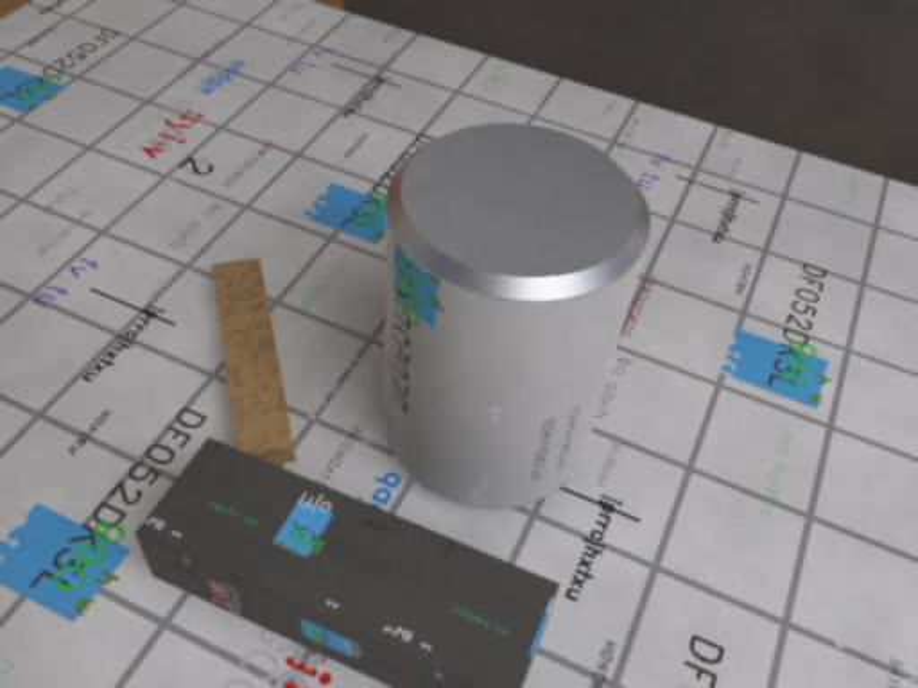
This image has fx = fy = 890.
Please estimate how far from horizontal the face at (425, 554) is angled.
0°.

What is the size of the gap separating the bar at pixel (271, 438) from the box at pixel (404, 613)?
0.8 cm.

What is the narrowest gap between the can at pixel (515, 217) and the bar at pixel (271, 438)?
3.3 cm.

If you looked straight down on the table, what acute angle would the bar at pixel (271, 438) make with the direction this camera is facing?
19°.

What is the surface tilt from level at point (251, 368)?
0°.

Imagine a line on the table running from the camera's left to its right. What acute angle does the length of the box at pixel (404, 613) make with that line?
23°.

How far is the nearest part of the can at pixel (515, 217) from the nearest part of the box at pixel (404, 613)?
2.5 cm.

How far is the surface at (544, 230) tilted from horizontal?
0°.

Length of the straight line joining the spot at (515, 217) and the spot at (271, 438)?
12.5 cm.

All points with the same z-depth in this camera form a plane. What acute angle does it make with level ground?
41°.

